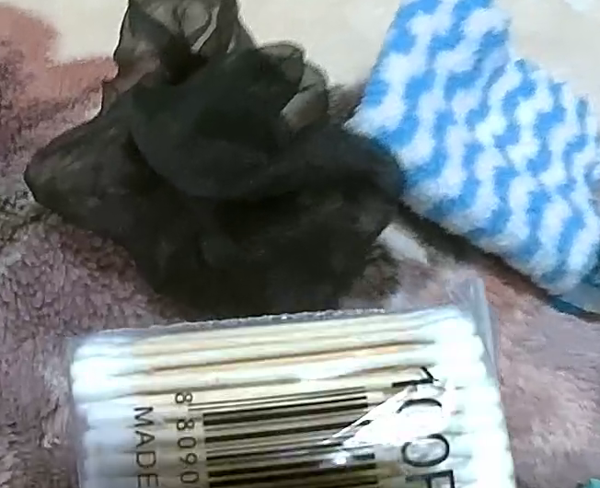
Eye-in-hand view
[request] How far back from the lens is the surface at <398, 211>? Tell me briefly.
[reply] The camera depth at the surface at <398, 211> is 18 cm.
[request] need distance the surface at <526, 290> to the surface at <528, 384>
Answer in a sentence.
[reply] The estimated distance from the surface at <528, 384> to the surface at <526, 290> is 3 cm.
[request] How far into the scene is the surface at <528, 384>, counting from the camera? Tell me briefly.
[reply] The depth of the surface at <528, 384> is 17 cm.
[request] How far away from the viewer does the surface at <394, 259> sit? Tell me briefly.
[reply] The depth of the surface at <394, 259> is 17 cm.
[request] How far off is the surface at <526, 290> from whoever took this picture? Tell me briefly.
[reply] The camera depth at the surface at <526, 290> is 18 cm.
[request] From the camera's point of view, is the surface at <66, 4> or the surface at <185, 34> farther away? Answer in a sentence.
[reply] Of the surface at <185, 34> and the surface at <66, 4>, the one with the larger depth is the surface at <66, 4>.
[request] Let me know the depth of the surface at <221, 376>. Answer in a sentence.
[reply] The camera is separated from the surface at <221, 376> by 8 cm.
